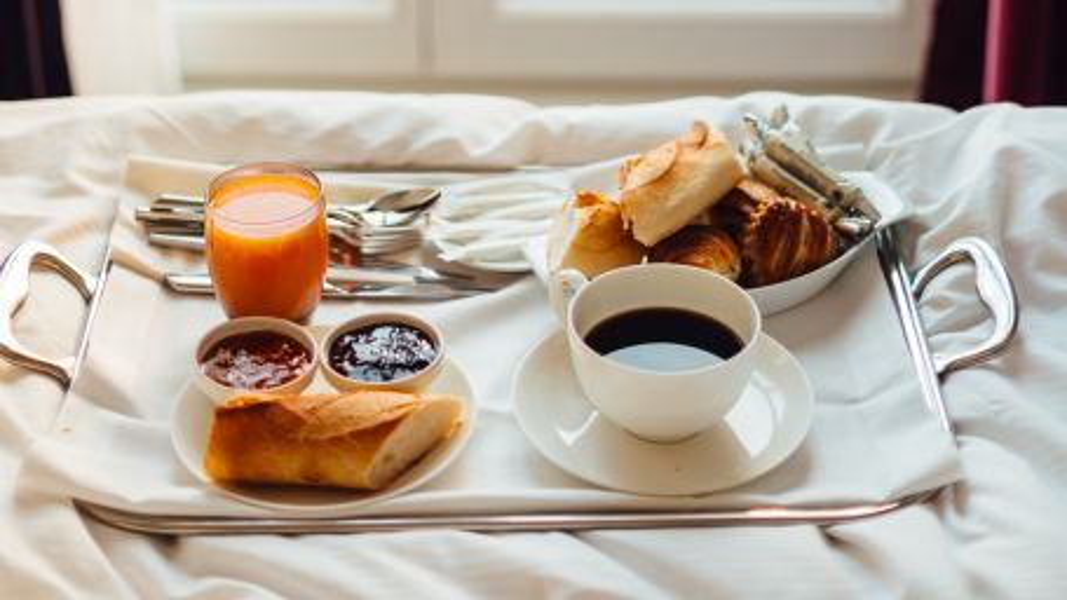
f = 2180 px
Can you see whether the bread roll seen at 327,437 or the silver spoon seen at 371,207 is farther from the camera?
The silver spoon.
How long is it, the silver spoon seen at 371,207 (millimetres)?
176 millimetres.
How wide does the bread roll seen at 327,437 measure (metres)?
0.047 metres.
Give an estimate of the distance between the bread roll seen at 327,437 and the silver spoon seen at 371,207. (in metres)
0.263 metres.
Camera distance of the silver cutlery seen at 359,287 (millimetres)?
1283 millimetres.
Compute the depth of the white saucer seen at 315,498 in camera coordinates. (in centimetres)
111.4 centimetres.
